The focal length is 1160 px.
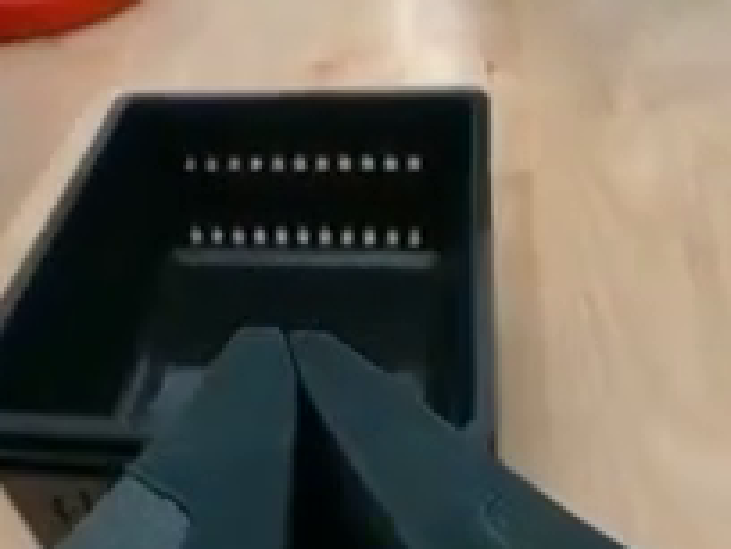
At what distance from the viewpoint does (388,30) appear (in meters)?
0.56

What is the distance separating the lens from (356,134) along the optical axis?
346mm

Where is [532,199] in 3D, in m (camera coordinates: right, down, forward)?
(0.056, -0.027, 0.422)

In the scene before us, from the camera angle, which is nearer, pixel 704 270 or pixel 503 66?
pixel 704 270

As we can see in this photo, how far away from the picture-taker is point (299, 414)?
89 millimetres

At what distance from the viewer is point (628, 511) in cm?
29.5

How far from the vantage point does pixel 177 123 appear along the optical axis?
1.130 ft

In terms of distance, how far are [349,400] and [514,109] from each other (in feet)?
1.31

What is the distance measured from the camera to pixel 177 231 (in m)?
0.36

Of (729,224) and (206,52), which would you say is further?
(206,52)

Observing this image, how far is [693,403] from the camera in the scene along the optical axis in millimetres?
327

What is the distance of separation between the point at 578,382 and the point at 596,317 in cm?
3.1

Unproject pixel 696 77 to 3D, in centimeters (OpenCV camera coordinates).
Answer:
(13.2, -8.1, 49.6)

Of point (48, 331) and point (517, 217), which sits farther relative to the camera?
point (517, 217)

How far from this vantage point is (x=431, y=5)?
1.903ft

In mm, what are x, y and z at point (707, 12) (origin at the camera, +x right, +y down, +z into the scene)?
(152, -119, 549)

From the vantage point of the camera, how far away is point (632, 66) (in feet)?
1.66

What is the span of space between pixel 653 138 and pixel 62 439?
0.29 meters

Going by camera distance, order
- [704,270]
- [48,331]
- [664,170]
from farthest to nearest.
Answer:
[664,170], [704,270], [48,331]

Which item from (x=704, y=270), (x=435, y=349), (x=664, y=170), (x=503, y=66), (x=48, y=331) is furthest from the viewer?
(x=503, y=66)

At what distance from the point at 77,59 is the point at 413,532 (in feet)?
1.68

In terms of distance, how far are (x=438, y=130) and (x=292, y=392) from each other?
0.848 feet

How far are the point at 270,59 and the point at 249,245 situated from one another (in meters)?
0.20
